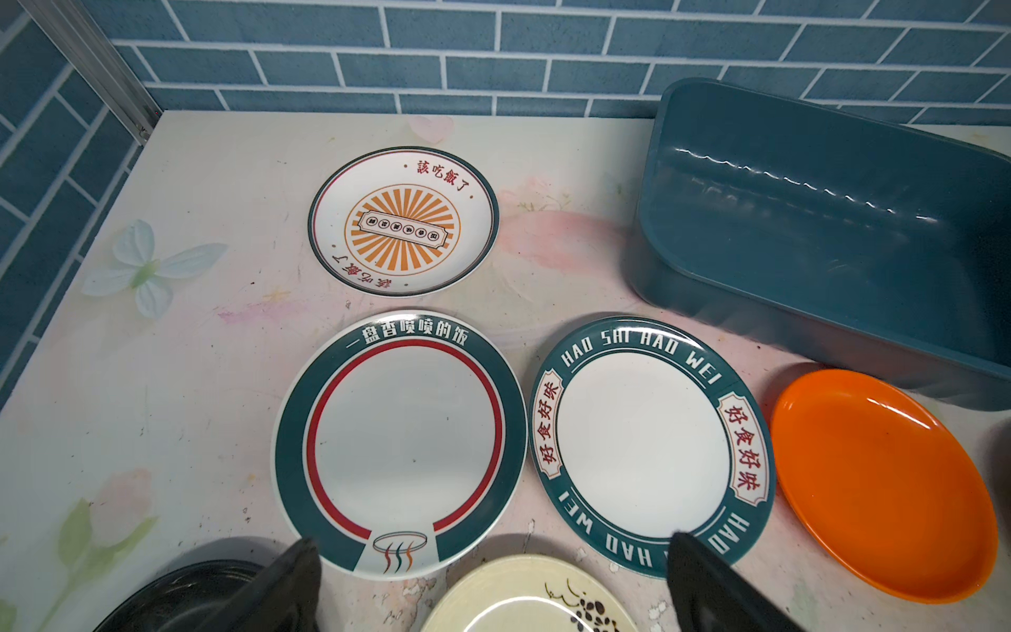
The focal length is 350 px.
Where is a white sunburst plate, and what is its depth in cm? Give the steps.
Pixel: (405, 211)
Opposite edges: (308, 221), (498, 221)
Span in the image = 498 − 308 = 190 px
Real span ≈ 18.1 cm
Depth = focal length × real span ÷ span in the image = 350 × 18.1 ÷ 190 = 33.3 cm
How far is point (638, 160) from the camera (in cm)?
41.5
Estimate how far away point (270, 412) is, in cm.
27.8
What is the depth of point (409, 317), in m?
0.302
